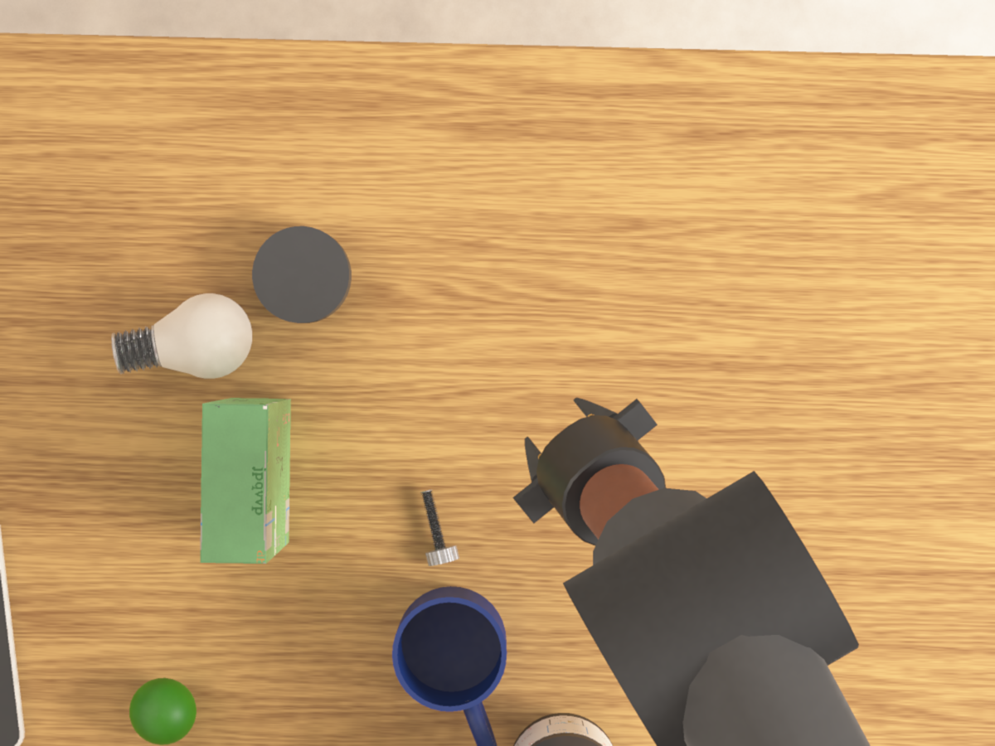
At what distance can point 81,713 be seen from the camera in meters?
1.737

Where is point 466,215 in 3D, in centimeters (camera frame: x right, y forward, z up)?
(-1.9, 173.4, 9.5)

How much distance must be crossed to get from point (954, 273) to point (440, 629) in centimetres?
37.6

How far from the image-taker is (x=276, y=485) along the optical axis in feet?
5.351

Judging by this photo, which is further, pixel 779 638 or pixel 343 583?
pixel 343 583

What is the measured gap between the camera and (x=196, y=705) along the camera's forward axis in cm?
171.8

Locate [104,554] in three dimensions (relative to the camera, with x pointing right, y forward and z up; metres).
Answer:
(-0.237, 1.736, -0.110)

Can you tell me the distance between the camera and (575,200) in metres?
1.734

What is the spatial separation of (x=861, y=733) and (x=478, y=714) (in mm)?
369

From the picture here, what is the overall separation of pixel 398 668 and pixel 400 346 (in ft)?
0.657

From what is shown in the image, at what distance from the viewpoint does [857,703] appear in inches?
68.37

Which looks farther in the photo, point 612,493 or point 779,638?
point 612,493

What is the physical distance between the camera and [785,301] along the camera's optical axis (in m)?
1.734

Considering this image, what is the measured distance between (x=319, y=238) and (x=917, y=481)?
0.388 metres

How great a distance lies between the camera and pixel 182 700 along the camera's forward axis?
5.589ft

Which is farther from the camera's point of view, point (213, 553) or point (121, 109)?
point (121, 109)

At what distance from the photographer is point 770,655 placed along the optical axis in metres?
1.349
